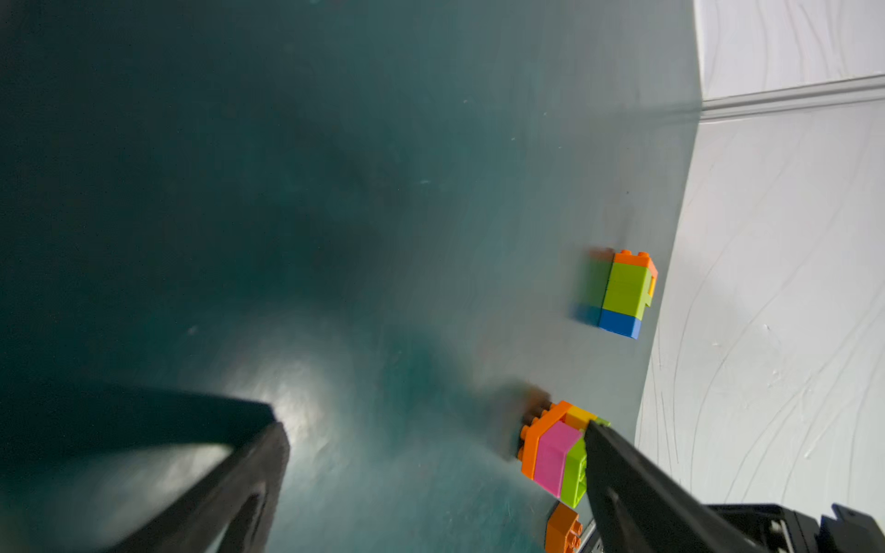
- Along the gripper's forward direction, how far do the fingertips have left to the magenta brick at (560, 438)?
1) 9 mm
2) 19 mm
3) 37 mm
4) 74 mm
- 4)
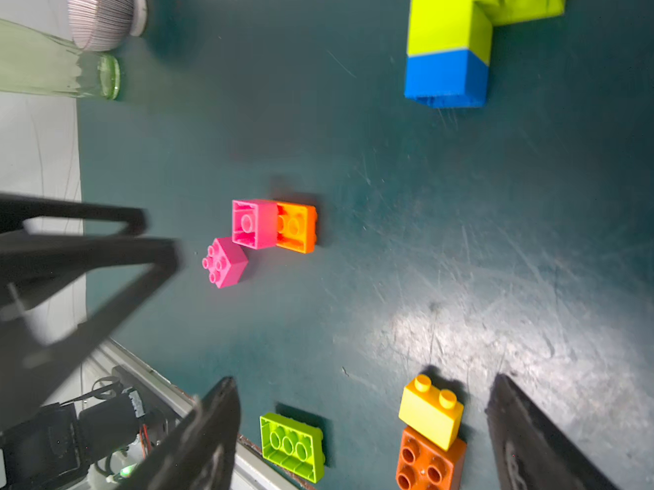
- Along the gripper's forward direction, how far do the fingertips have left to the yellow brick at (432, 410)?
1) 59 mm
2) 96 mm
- 1)
